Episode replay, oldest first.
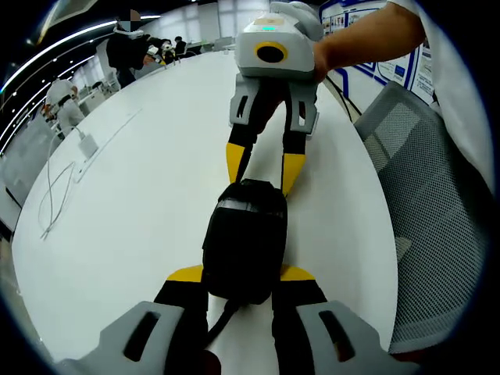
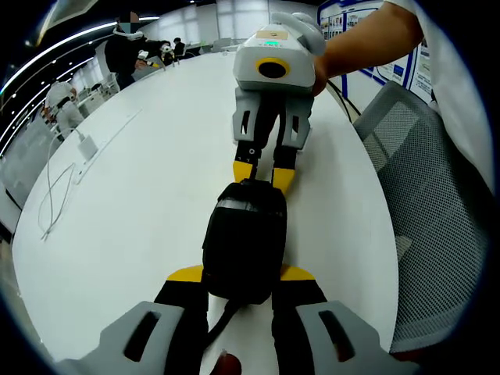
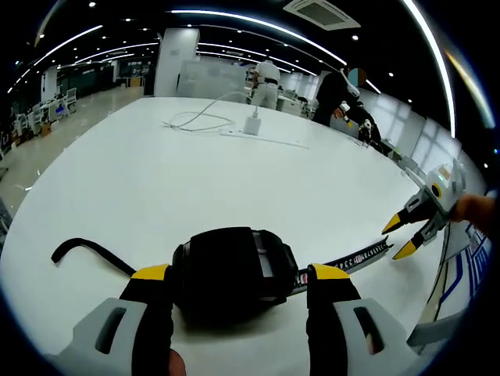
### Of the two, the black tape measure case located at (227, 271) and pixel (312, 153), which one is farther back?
Pixel (312, 153) is the more distant one.

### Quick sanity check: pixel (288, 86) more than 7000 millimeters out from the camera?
No

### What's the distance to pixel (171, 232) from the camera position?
Maybe 169 millimeters.

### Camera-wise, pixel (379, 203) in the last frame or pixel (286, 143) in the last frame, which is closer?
Pixel (379, 203) in the last frame is the nearer one.

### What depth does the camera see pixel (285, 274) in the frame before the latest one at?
Approximately 88 millimeters.

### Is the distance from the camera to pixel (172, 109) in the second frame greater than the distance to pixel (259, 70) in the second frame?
Yes

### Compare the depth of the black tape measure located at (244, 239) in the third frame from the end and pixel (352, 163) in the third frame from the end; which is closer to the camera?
I'd say the black tape measure located at (244, 239) in the third frame from the end.

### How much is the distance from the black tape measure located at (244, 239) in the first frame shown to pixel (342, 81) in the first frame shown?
Somewhere around 3424 millimeters.

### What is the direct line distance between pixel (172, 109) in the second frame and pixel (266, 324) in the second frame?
Roughly 454 millimeters in a straight line.

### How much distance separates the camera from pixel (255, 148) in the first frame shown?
About 241 millimeters from the camera.

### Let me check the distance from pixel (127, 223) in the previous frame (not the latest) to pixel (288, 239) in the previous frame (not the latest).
It's about 197 millimeters.

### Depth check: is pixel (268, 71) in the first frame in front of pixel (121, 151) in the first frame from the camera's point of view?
Yes

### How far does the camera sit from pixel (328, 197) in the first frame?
Estimated at 189 millimeters.

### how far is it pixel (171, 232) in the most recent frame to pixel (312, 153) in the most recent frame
462 millimeters

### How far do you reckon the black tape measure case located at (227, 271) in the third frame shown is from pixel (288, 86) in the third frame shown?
That's roughly 6925 millimeters.

